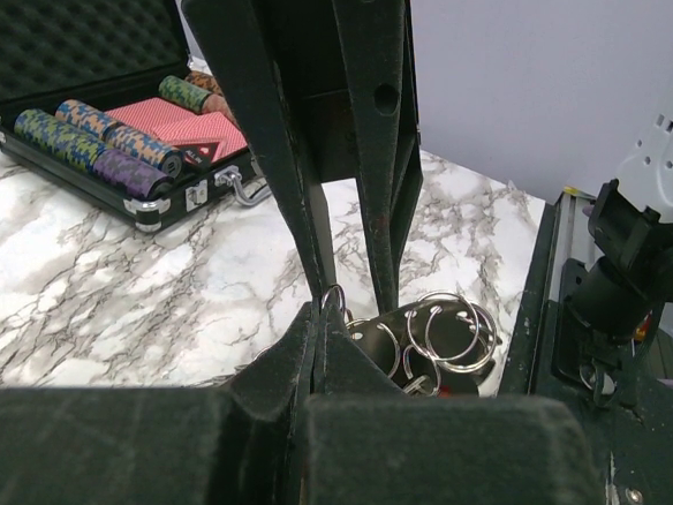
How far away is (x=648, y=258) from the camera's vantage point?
35.4 centimetres

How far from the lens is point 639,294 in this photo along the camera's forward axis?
15.14 inches

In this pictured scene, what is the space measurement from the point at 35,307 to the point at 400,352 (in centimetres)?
29.6

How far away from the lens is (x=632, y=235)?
1.166 feet

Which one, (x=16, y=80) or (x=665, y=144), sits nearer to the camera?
(x=665, y=144)

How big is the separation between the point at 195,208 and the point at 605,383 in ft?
1.325

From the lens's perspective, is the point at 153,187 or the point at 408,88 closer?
the point at 408,88

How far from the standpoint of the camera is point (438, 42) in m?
0.655

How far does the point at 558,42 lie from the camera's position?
59.5cm

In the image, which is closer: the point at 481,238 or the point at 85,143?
the point at 85,143

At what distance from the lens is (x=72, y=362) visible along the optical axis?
0.301m

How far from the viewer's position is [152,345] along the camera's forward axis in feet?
1.068

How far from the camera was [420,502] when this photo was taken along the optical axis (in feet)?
0.095

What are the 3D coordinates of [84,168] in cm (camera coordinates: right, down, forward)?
(-23.4, -7.7, 41.9)

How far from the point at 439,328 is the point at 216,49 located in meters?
0.118

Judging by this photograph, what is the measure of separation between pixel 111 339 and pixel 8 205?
0.627 ft

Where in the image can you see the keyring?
(441, 329)

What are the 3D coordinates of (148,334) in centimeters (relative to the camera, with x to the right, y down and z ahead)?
(-13.9, 6.1, 33.2)
